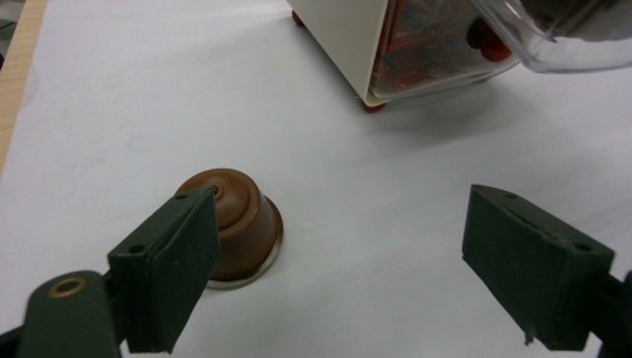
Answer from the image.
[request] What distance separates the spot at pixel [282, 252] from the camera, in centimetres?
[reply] About 15.4 cm
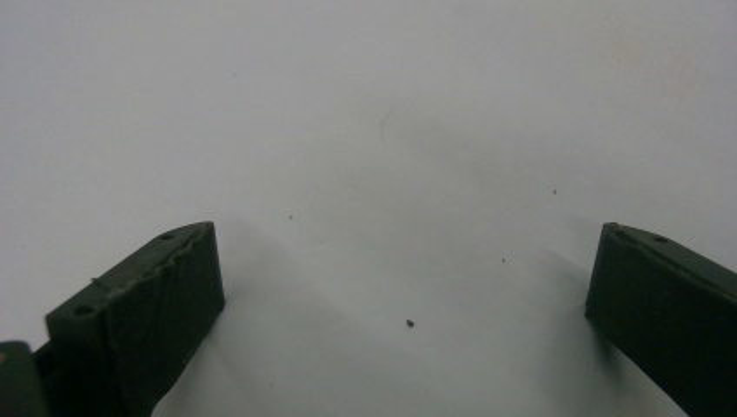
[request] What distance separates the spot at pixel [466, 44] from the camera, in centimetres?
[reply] About 13.8 cm
